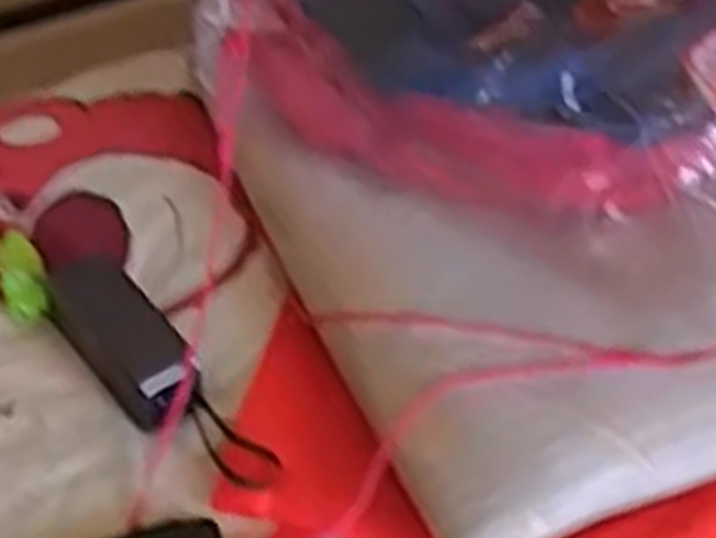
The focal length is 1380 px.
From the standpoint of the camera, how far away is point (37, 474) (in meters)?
0.938

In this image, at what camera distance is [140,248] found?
1029mm

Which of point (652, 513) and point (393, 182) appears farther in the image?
point (393, 182)

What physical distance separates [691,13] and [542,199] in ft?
0.518

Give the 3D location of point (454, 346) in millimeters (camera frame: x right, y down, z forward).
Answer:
(64, 51, 918)

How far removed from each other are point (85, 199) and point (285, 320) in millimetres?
200

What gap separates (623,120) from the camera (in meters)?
0.865

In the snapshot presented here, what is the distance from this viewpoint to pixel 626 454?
87.6cm

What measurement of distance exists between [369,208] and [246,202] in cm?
9.2

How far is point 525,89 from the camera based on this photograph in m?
0.863

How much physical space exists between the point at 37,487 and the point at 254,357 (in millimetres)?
170

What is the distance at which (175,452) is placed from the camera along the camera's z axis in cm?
92.5

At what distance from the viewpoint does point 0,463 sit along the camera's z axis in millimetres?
937

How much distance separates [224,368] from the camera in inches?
38.41

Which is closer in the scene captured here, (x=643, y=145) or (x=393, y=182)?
(x=643, y=145)

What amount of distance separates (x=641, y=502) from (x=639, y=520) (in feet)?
0.039

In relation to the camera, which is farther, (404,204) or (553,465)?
(404,204)

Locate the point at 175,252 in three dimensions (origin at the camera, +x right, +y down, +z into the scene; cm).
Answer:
(-13.4, -1.3, 102.6)

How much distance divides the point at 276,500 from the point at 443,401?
125 millimetres

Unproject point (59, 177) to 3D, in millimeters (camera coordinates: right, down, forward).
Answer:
(-227, -70, 1063)

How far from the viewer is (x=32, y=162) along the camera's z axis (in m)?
1.085
